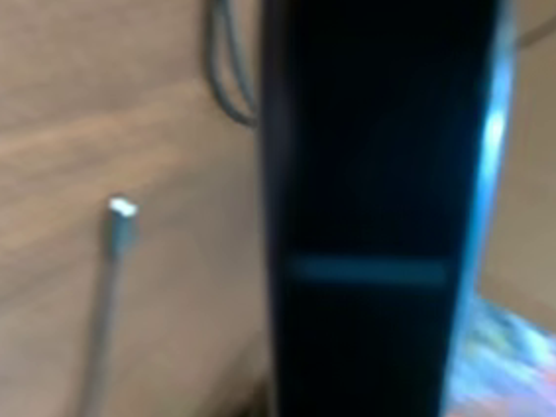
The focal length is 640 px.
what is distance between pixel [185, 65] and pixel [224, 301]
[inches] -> 8.8
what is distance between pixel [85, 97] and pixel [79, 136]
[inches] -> 0.7
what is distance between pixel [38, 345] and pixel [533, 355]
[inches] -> 35.5
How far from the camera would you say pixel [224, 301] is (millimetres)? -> 488
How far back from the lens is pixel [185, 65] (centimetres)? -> 31.4
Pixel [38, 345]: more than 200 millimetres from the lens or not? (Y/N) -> Y.
